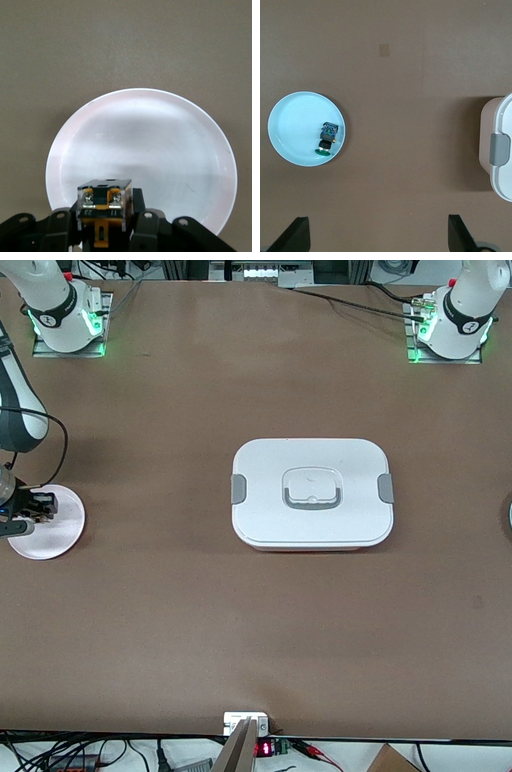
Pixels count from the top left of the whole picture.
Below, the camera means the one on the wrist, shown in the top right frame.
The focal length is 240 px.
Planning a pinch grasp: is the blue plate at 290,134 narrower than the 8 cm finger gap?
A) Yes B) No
B
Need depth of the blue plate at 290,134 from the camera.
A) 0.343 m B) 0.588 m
B
